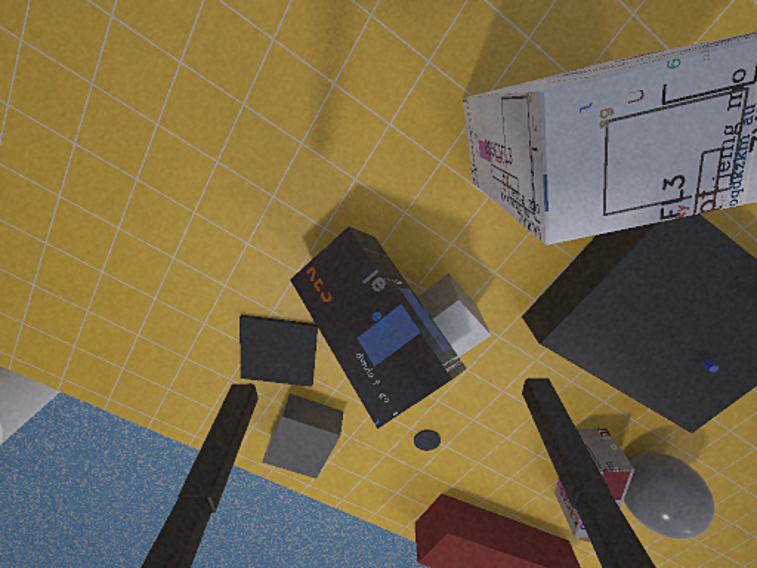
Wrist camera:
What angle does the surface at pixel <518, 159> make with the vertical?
0 deg
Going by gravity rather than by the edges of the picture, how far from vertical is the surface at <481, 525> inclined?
0 deg
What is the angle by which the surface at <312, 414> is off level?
90 deg
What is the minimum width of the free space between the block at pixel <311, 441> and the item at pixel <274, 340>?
0.01 metres
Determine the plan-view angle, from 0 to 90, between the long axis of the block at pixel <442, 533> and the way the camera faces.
63 deg
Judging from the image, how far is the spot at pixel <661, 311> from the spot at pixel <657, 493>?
0.15 metres
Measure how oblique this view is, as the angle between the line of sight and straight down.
26 deg
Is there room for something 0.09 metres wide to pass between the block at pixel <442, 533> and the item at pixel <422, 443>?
nope
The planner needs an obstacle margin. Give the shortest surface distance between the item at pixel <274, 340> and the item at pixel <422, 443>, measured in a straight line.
0.09 metres
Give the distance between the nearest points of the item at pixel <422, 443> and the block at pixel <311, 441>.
0.06 metres
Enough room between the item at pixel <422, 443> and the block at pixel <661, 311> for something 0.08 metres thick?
yep
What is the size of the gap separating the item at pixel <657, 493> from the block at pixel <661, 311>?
0.04 metres
